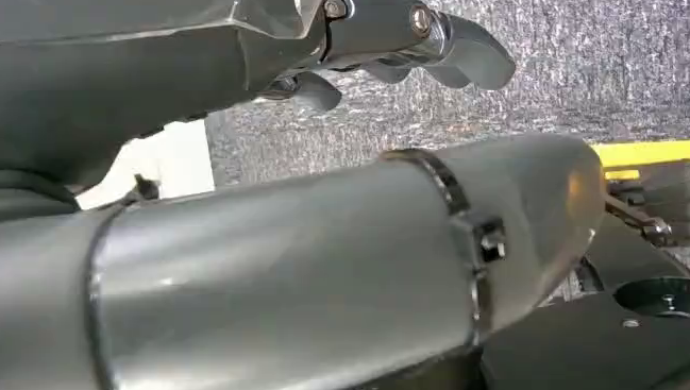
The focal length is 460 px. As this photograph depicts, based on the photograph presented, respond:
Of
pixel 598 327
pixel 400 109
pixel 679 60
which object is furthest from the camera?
pixel 400 109

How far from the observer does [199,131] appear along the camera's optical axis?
1.012m

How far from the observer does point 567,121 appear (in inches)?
20.78

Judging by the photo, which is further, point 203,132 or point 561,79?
point 203,132

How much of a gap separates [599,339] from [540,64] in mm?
453

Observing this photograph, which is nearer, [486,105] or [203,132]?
[486,105]

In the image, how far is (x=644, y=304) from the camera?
0.210 metres

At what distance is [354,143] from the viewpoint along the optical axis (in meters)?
0.757

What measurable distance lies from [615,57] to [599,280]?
0.349 metres

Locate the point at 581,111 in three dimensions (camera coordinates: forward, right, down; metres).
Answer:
(0.516, 0.282, -0.101)

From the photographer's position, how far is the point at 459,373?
0.121m

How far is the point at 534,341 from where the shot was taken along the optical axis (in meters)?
0.171

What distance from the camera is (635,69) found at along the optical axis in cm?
47.0

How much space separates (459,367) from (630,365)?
0.076 metres

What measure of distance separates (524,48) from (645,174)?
210 mm

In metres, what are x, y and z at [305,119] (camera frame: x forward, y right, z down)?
(0.820, -0.067, -0.134)

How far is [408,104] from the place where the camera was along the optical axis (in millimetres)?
675

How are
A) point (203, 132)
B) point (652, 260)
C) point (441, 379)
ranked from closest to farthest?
1. point (441, 379)
2. point (652, 260)
3. point (203, 132)

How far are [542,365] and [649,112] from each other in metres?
0.437

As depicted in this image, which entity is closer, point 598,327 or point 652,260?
point 598,327

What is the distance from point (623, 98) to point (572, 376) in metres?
0.445

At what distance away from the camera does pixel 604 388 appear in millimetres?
138

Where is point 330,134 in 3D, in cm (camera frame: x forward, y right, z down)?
(78.9, -2.4, -10.4)
